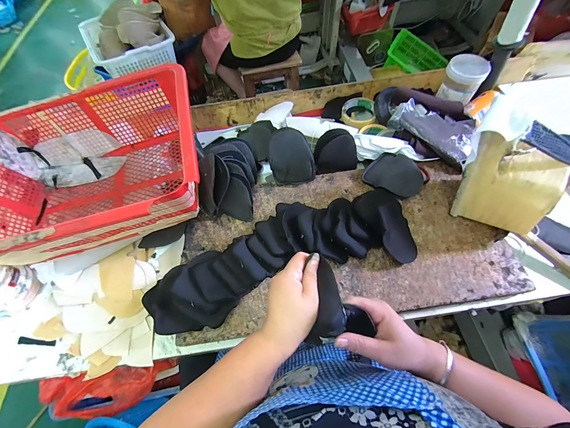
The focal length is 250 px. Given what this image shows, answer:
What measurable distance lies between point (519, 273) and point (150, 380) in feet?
3.036

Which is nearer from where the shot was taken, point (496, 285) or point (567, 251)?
point (496, 285)

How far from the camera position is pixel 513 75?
68.4 cm

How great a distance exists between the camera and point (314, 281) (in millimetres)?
309

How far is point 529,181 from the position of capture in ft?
1.174

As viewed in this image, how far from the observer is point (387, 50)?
5.799 ft

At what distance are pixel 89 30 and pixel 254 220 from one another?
5.228 feet

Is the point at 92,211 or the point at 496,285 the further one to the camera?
the point at 92,211

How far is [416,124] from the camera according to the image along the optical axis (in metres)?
0.552

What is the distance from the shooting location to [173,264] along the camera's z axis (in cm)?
49.1

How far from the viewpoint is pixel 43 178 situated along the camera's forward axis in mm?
513

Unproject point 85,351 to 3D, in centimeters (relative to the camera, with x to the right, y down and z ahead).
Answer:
(-33.2, 22.9, 42.4)

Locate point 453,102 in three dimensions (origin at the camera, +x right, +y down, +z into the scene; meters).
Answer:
(0.402, -0.267, 0.606)

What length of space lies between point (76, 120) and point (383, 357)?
0.635 meters

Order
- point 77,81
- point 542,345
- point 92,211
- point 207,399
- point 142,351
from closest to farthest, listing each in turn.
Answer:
point 207,399
point 142,351
point 92,211
point 542,345
point 77,81

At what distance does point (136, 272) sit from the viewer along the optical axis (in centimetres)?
47.6

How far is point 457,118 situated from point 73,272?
0.883m

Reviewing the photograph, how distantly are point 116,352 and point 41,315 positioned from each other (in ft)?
0.563

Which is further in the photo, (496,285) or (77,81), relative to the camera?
(77,81)

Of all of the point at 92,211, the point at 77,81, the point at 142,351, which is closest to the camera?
the point at 142,351

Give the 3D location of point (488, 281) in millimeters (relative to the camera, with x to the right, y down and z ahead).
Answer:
(341, 114, 426)

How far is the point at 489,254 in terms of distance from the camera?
44.7cm

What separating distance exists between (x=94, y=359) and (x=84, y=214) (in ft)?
0.835
